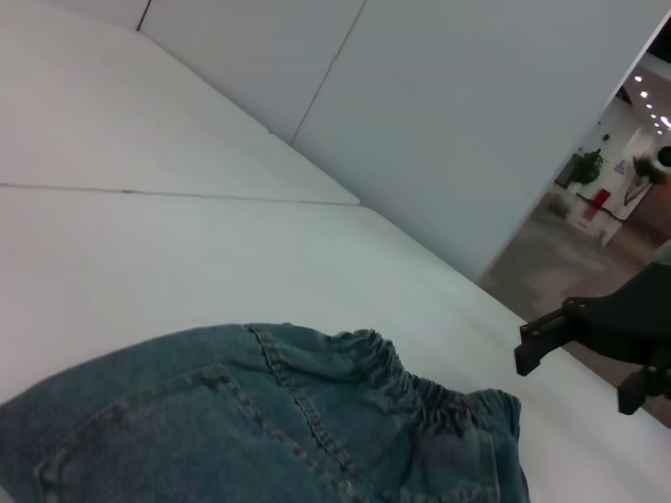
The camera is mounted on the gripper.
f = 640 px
Input: Now determine: point <459, 345> or the shorts located at <263, 420>, which is farther from the camera?
Output: point <459, 345>
Input: Point <256, 133> and point <92, 139>: which one is nearer to the camera?
Output: point <92, 139>
Input: Figure out whether point <455, 331> or point <214, 283> is nearer the camera.
Output: point <214, 283>
